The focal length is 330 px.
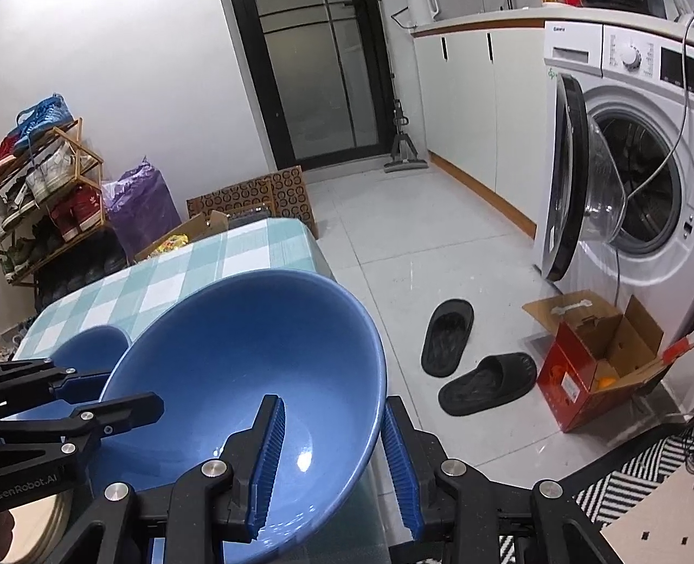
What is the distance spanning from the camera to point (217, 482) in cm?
6.5

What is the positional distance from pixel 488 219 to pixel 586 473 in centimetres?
110.2

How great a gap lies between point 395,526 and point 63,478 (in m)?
0.631

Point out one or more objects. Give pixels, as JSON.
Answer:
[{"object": "beige plate", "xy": [38, 529]}, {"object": "red cardboard box", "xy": [597, 366]}, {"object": "shoe rack", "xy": [33, 182]}]

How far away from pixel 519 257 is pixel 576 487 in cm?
83.6

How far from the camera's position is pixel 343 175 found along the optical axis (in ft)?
6.626

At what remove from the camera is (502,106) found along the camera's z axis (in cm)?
108.5

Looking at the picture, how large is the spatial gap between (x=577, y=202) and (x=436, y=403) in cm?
54.8

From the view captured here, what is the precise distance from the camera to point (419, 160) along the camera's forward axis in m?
1.946

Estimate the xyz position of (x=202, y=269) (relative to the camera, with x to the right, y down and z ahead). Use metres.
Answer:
(-0.237, -0.026, 0.515)

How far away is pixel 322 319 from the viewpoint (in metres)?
0.180

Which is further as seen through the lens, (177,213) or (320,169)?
(320,169)

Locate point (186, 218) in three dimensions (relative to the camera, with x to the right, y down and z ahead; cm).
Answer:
(-67.9, -28.7, 129.3)

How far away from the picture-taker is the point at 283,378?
19.5cm

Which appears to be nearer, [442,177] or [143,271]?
[143,271]

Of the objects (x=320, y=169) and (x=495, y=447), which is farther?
(x=320, y=169)

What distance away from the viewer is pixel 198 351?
20.4 cm

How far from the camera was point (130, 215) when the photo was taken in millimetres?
925
